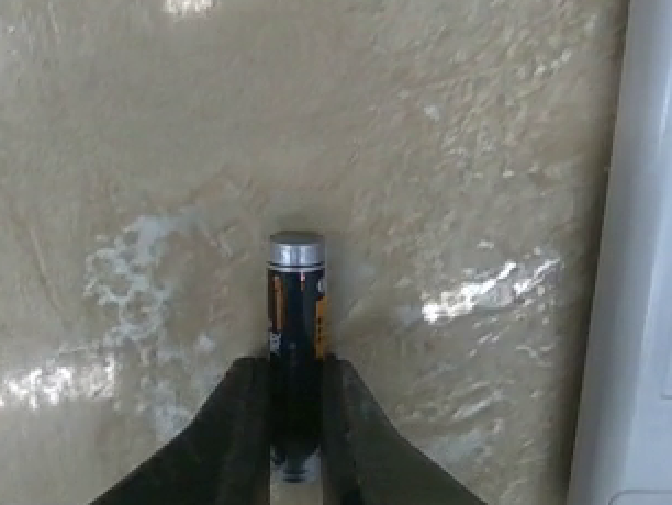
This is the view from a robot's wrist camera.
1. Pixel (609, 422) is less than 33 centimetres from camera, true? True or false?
true
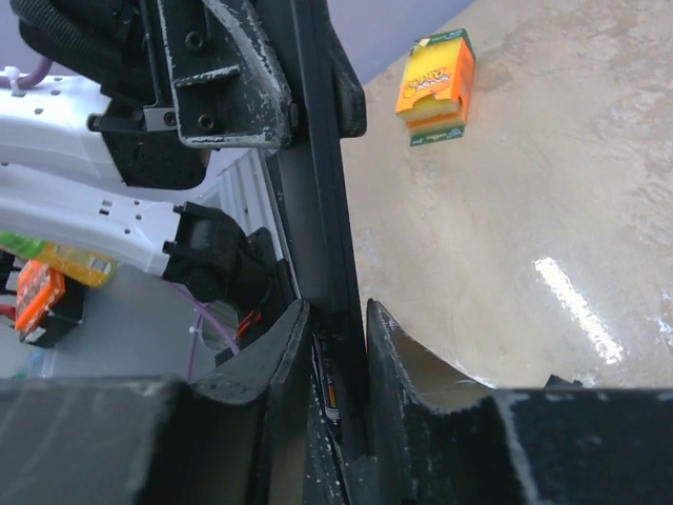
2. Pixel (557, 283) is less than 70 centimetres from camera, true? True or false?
true
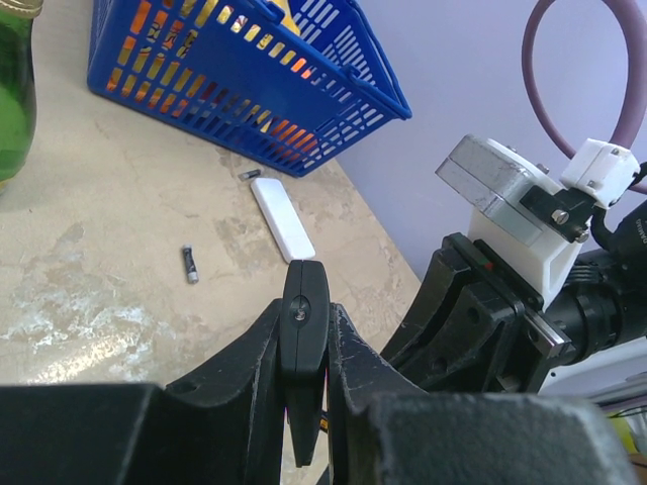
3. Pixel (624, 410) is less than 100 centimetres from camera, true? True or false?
true
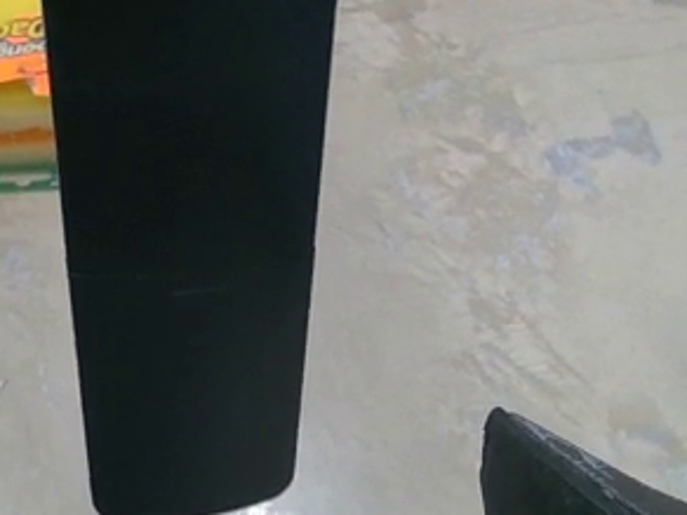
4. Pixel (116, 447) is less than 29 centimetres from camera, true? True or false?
true
